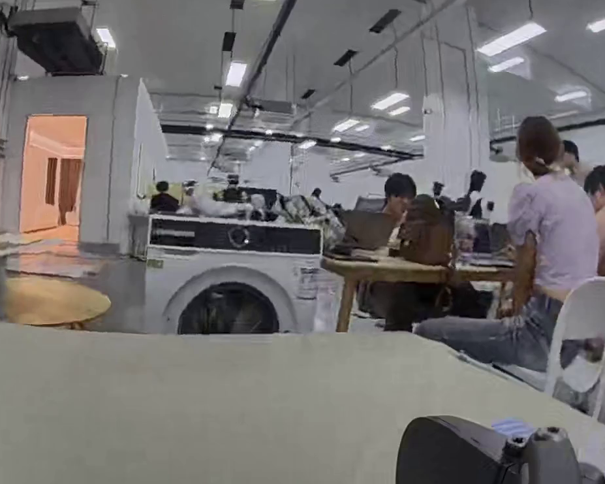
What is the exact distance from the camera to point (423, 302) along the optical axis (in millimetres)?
1746

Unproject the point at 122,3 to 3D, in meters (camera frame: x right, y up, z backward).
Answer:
(-2.971, 4.439, -5.304)

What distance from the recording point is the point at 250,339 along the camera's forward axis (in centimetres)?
90.0

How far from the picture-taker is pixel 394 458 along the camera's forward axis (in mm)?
450

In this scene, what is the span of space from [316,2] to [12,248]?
7.285 meters

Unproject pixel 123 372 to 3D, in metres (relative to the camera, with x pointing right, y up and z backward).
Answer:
(-0.314, -0.244, -0.593)

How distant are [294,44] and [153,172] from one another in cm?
427.6

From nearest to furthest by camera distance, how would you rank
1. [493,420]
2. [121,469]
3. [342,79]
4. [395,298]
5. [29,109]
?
[121,469] → [493,420] → [395,298] → [29,109] → [342,79]

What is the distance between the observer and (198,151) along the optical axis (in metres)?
7.279

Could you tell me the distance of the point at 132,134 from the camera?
18.157 ft

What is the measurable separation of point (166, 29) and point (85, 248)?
15.019 feet

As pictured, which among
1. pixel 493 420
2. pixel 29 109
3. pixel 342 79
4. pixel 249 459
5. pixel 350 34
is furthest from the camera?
pixel 342 79

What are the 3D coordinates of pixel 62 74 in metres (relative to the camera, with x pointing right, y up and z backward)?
(-3.873, 2.934, -4.918)

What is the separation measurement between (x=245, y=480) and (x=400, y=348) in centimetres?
64.8

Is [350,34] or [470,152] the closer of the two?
[470,152]

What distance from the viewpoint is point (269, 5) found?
20.260ft

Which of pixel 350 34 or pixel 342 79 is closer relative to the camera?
pixel 350 34

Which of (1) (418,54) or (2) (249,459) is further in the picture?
(1) (418,54)

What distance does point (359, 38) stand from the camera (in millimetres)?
7645

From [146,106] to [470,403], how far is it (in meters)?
6.888

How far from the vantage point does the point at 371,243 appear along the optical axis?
5.618ft

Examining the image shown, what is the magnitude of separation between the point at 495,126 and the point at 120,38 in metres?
7.620

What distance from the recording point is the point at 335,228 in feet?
5.004
